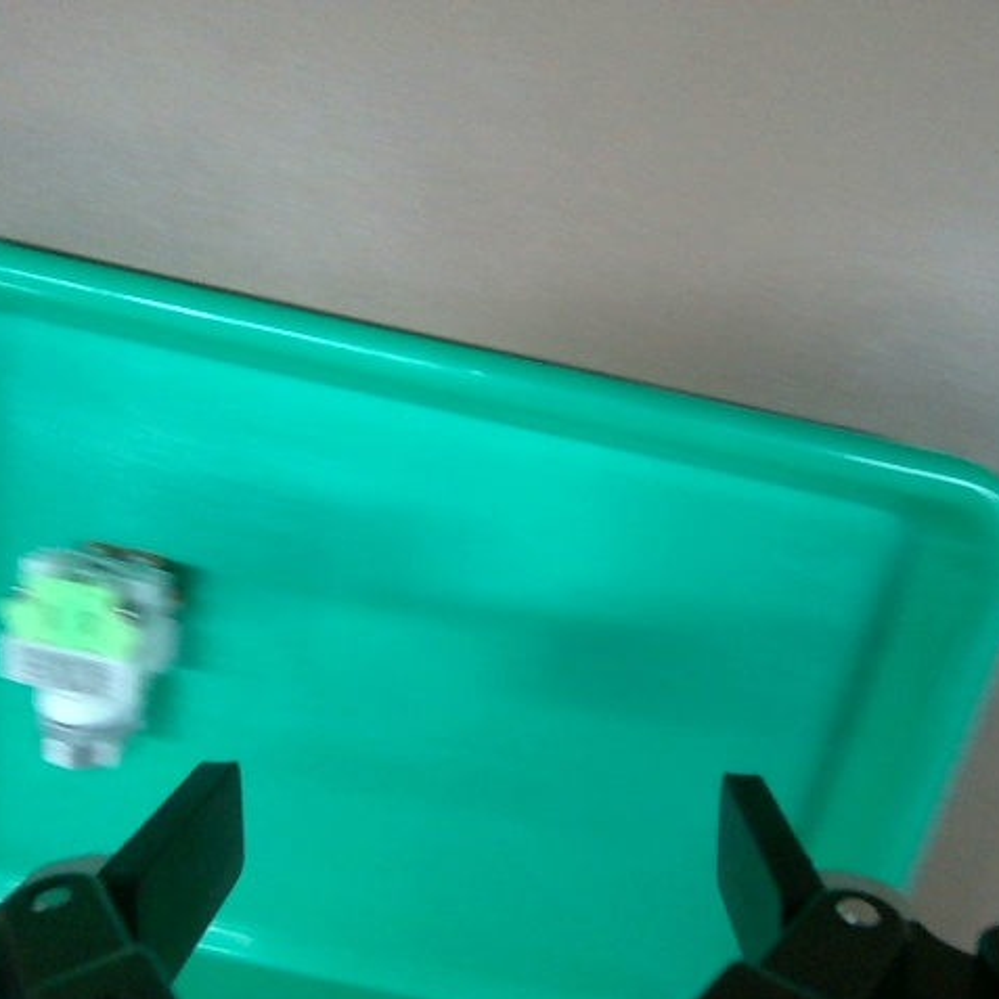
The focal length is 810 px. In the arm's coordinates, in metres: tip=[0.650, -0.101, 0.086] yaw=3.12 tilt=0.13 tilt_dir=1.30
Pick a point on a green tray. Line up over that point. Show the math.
Green tray: at (482, 398)
Going straight down, the gripper lands at: (508, 648)
Gap right in the picture ≈ -0.004 m
Gap up in the picture ≈ 0.079 m
Picture right, in the arm's axes = (cos(yaw), sin(yaw)) = (cos(3.12), sin(3.12)) = (-1.000, 0.022)
Picture up, in the arm's axes = (-sin(yaw), cos(yaw)) = (-0.022, -1.000)
Move = gap right × picture right + gap up × picture up = -0.004 × (-1.000, 0.022) + 0.079 × (-0.022, -1.000) = (0.002, -0.079) m
New position = tip + move = (0.650, -0.101) + (0.002, -0.079) = (0.652, -0.180) m
Distance to move = √(0.002² + (-0.079)²) = 0.079 m
Already lined up (within 0.02 m)? 0.079 ≥ 0.02, so no
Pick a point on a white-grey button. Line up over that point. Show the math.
White-grey button: at (82, 650)
Going straight down, the gripper lands at: (508, 648)
Gap right in the picture ≈ -0.117 m
Gap up in the picture ≈ 0.011 m
Picture right, in the arm's axes = (cos(yaw), sin(yaw)) = (cos(3.12), sin(3.12)) = (-1.000, 0.022)
Picture up, in the arm's axes = (-sin(yaw), cos(yaw)) = (-0.022, -1.000)
Move = gap right × picture right + gap up × picture up = -0.117 × (-1.000, 0.022) + 0.011 × (-0.022, -1.000) = (0.117, -0.014) m
New position = tip + move = (0.650, -0.101) + (0.117, -0.014) = (0.767, -0.115) m
Distance to move = √(0.117² + (-0.014)²) = 0.118 m
Already lined up (within 0.02 m)? 0.118 ≥ 0.02, so no
